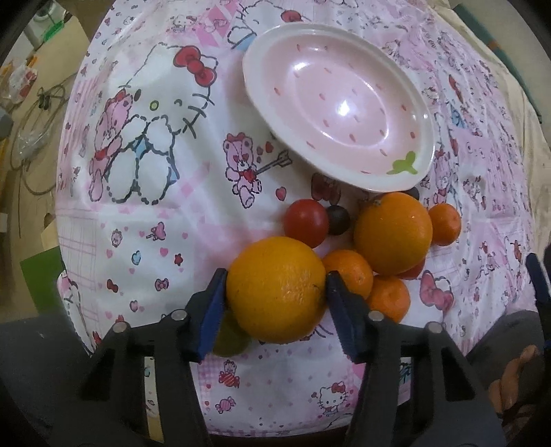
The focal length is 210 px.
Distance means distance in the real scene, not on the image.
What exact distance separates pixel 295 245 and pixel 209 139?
8.6cm

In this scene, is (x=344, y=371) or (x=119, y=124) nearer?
(x=119, y=124)

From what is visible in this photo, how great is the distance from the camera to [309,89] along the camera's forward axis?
0.552 ft

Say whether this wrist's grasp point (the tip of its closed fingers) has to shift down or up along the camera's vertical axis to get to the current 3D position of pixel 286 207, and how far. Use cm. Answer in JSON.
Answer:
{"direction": "up", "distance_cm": 4.4}

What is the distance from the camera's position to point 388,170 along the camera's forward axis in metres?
0.162

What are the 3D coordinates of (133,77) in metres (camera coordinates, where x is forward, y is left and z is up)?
(0.109, 0.113, 0.113)

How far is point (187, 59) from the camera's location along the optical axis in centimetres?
11.8

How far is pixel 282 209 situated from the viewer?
14.7 cm

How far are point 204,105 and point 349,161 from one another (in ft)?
0.389

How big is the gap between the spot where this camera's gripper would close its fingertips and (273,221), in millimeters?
37

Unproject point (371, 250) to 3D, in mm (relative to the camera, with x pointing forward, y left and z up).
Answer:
(132, -64, -20)

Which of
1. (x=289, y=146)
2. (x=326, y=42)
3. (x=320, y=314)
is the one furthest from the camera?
(x=326, y=42)

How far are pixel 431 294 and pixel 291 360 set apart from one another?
150 mm

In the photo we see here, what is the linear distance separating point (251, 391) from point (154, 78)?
0.785 feet

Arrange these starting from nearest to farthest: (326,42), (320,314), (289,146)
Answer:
(320,314), (289,146), (326,42)

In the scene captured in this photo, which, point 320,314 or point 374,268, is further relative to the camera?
point 374,268

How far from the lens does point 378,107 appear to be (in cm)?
18.5

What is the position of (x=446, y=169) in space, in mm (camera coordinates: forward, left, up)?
(183, -197, 60)

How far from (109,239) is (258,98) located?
0.443ft

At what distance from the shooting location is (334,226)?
0.148m

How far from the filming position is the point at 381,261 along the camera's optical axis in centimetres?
13.0

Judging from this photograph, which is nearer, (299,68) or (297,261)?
(297,261)

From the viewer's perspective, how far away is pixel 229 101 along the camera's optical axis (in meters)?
0.136

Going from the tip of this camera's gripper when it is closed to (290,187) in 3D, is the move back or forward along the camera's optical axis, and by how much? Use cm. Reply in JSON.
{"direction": "forward", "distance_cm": 2.0}

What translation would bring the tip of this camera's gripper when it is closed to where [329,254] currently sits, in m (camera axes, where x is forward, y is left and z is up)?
(0.010, -0.036, 0.012)

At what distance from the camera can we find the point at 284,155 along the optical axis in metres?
0.150

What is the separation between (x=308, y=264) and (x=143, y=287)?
10.0cm
